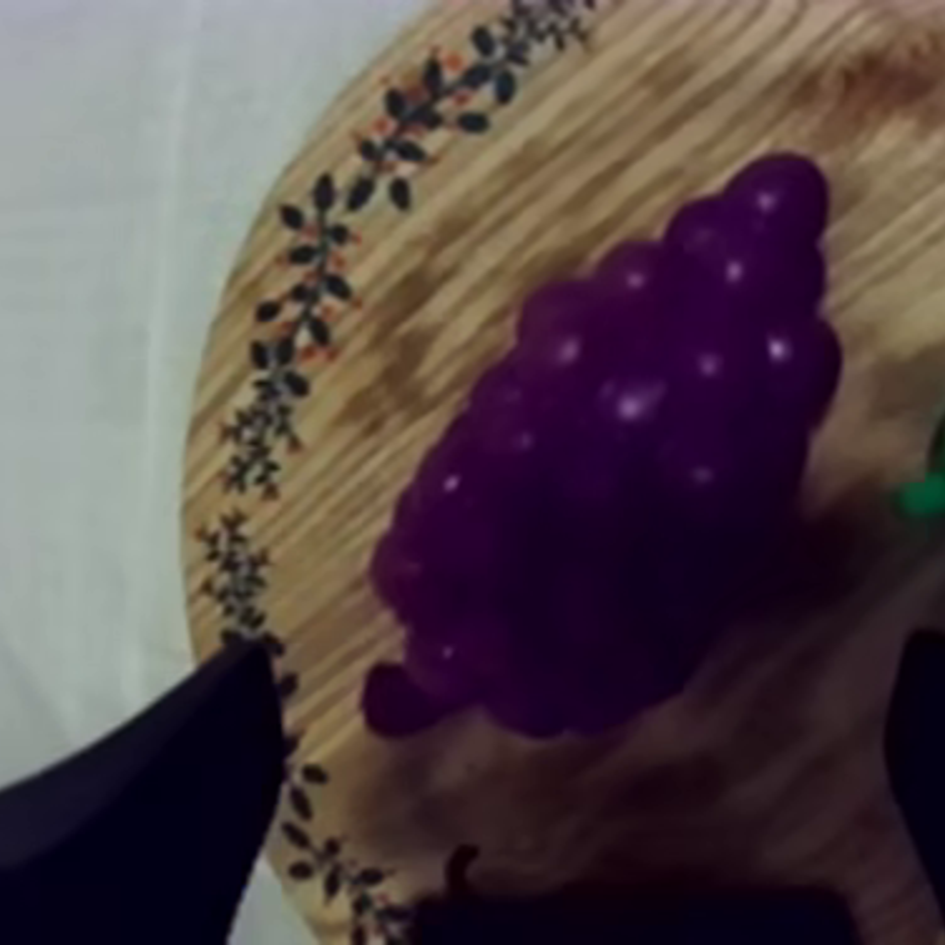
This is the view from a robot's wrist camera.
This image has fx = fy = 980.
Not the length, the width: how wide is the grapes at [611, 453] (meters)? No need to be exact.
0.06 m

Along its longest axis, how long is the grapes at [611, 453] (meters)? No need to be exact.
0.12 m

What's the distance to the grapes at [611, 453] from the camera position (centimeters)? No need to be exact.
16 cm

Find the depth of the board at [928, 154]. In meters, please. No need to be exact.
0.18 m

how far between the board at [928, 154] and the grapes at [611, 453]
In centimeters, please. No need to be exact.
10 cm

